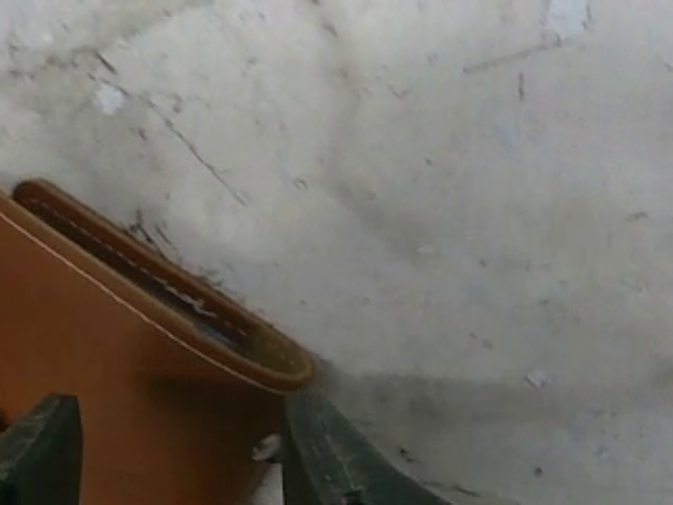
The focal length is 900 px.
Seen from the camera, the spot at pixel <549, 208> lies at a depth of 15.0 cm.
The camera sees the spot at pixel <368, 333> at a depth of 16.4 cm.
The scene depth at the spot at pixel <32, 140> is 17.8 cm.
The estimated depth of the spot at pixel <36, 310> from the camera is 16.1 cm.
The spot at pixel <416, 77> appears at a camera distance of 15.2 cm.
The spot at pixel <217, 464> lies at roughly 16.3 cm from the camera.
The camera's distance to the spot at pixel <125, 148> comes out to 17.2 cm.
